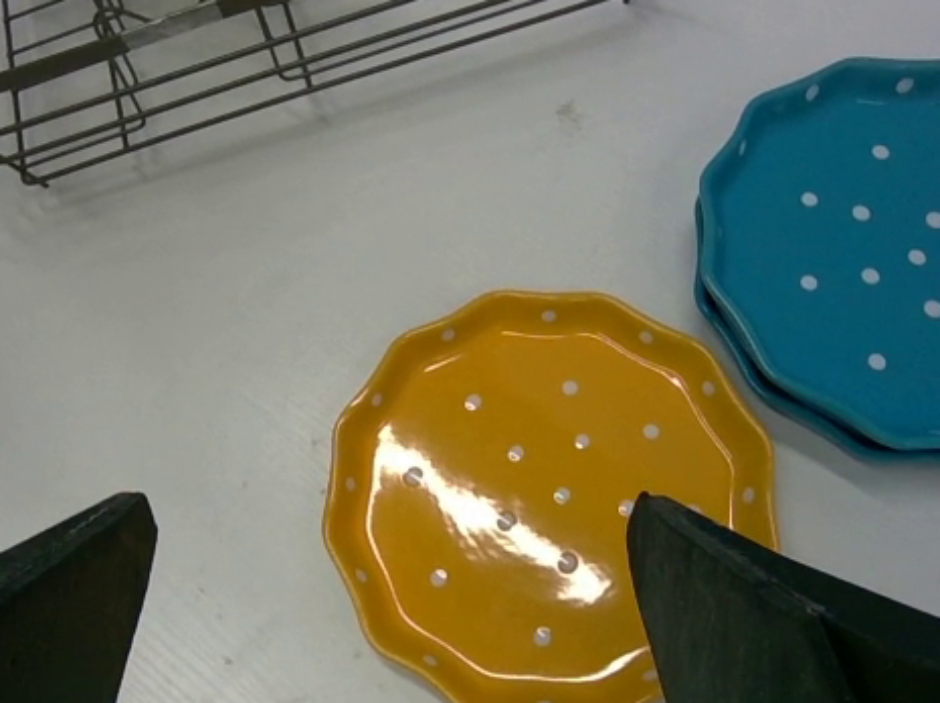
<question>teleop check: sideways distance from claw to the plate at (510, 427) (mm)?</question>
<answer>Right by 57 mm.</answer>
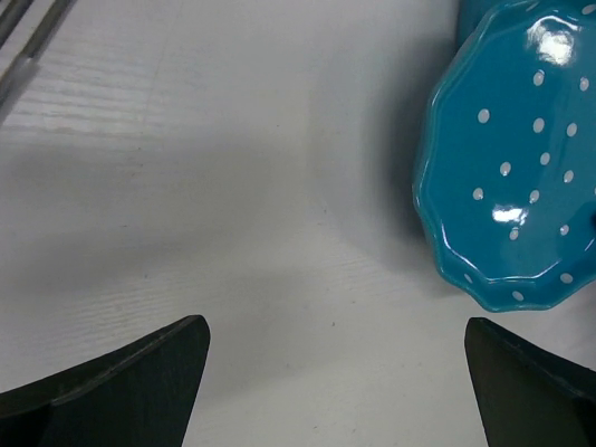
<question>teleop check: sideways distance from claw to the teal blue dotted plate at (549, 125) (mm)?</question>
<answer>Right by 130 mm.</answer>
